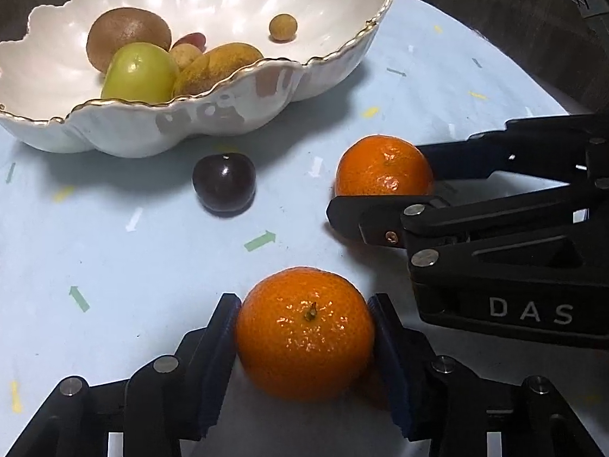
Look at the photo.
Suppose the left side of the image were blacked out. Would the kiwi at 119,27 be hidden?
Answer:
yes
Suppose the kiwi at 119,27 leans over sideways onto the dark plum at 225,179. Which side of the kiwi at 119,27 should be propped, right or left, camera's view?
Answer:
right
